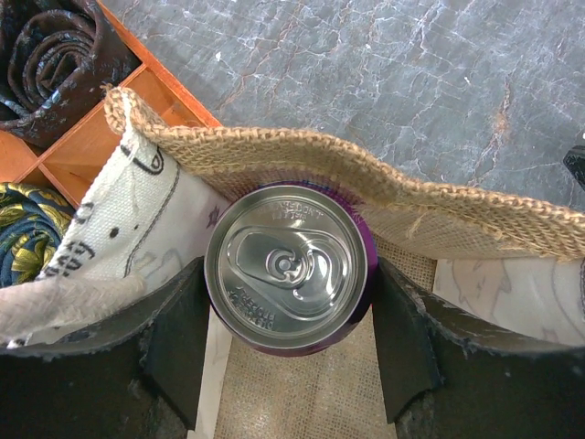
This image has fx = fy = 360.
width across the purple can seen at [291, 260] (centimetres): 5.3
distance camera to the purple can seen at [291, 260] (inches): 4.6
